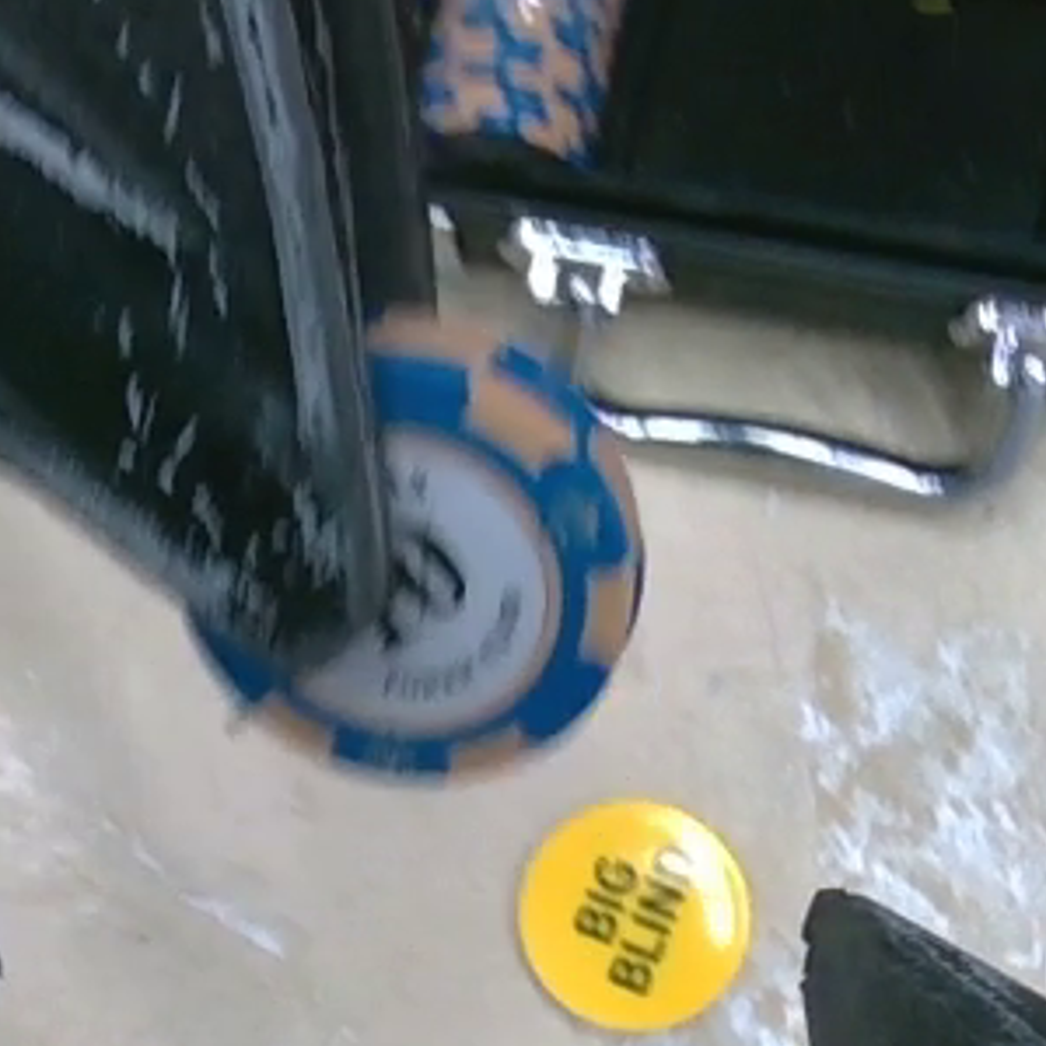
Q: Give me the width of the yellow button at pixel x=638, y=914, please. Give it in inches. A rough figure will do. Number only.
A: 2
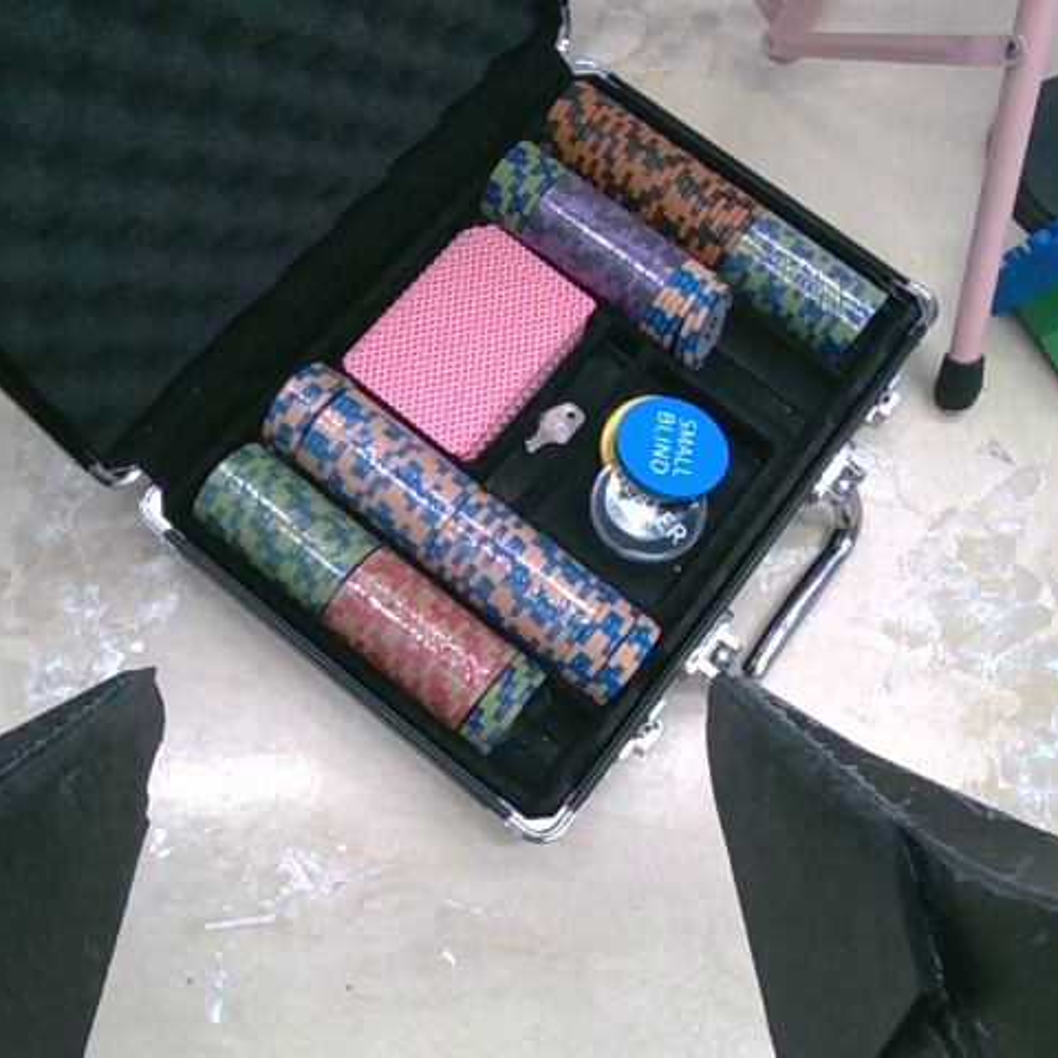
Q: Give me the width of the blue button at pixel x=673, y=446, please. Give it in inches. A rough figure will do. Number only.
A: 2
